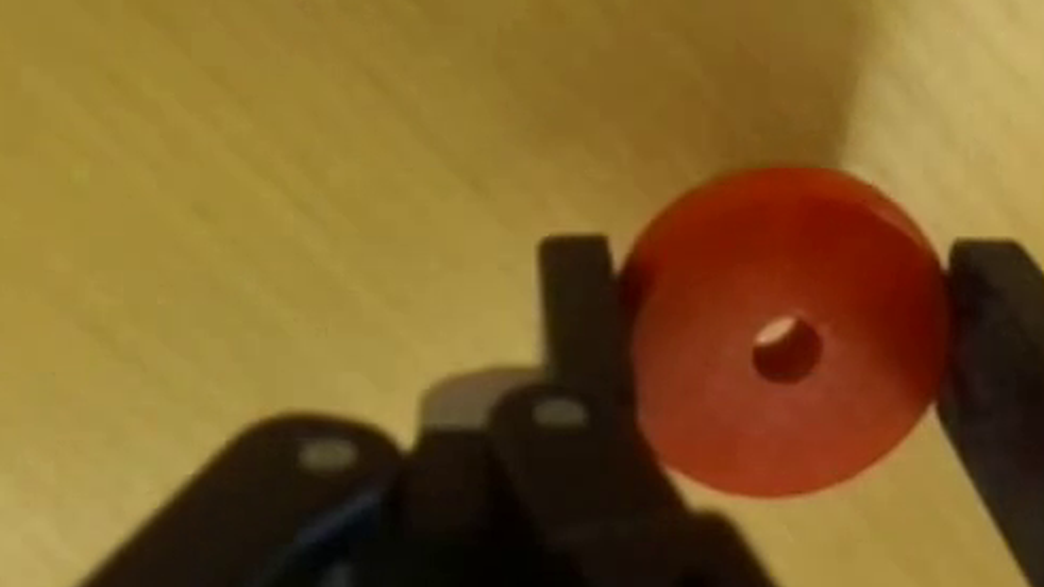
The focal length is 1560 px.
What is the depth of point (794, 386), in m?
0.162
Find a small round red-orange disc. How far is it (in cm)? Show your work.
Pixel: (785, 294)
Edges: (771, 170), (809, 489)
Size in pixels = sqrt((809 - 771)^2 + (489 - 170)^2) = 321 px
True size: about 3.5 cm
Depth = focal length * true size / size in pixels = 1560 * 3.5 / 321 = 17.0 cm
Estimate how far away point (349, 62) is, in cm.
18.6
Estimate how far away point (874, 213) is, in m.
0.159
